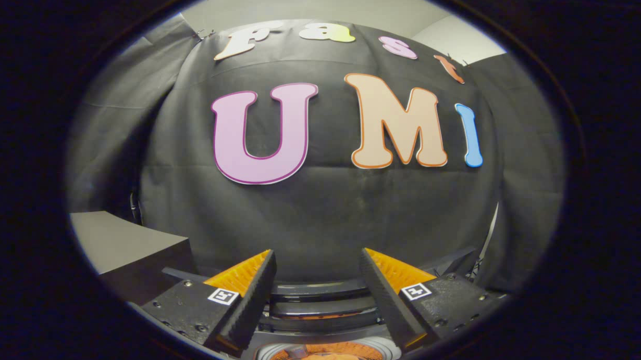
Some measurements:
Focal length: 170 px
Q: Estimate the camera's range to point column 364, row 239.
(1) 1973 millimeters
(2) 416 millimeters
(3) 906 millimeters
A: 2
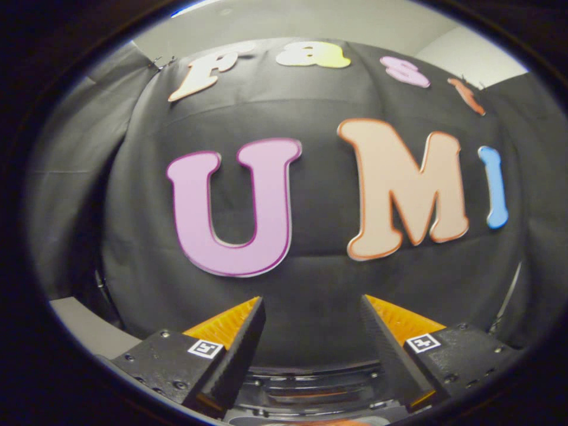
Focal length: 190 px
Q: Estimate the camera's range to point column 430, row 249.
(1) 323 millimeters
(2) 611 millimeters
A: 1
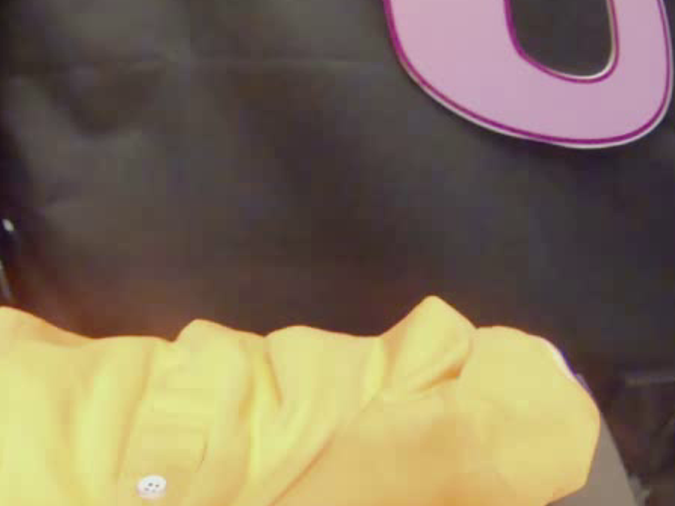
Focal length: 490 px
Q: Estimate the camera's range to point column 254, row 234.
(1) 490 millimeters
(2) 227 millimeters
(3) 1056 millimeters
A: 1
